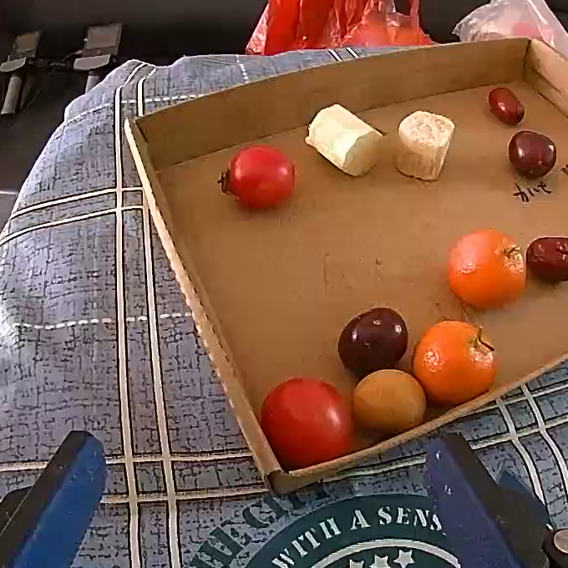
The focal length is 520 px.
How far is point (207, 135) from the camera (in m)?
0.282
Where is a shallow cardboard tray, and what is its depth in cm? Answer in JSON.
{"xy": [274, 282], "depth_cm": 23.4}
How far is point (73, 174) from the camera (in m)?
0.280
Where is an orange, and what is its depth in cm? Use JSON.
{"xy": [455, 358], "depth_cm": 17.9}
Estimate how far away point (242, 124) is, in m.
0.286
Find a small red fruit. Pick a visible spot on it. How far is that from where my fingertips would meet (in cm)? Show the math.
Where the fingertips would meet: at (266, 443), depth ≈ 12.9 cm
Small red fruit: at (260, 177), depth ≈ 24.3 cm
Ahead = object depth - fingertip depth = 24.3 - 12.9 = 11.4 cm
Right of the fingertips ≈ -0.2 cm
Down from the fingertips ≈ -9.7 cm
Distance = √(ahead² + right² + down²) = √(11.4² + (-0.2)² + (-9.7)²) = 15.0 cm
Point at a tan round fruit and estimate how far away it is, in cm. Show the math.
Location: (385, 403)
Edge pixels: (352, 401), (425, 401)
Apparent size = 425 - 352 = 73 px
Real size ≈ 2.7 cm
Distance from the camera = focal length × real size / apparent size = 520 × 2.7 / 73 = 19.2 cm
